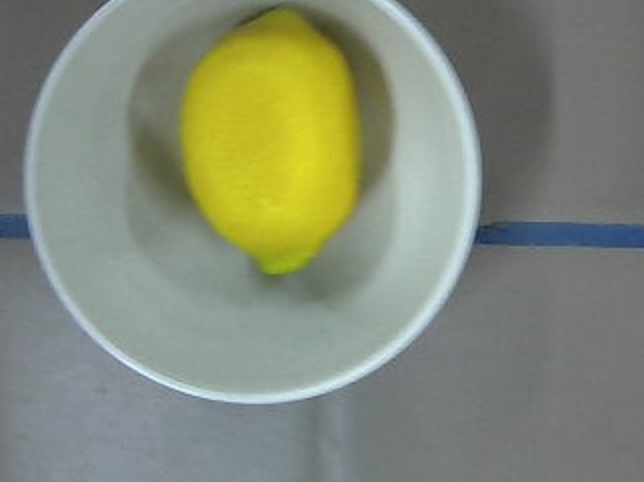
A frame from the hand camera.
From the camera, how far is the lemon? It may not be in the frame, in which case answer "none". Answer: 32.9 cm.
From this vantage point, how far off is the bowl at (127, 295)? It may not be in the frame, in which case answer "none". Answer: 35.6 cm.
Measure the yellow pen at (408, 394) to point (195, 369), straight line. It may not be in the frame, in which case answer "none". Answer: none
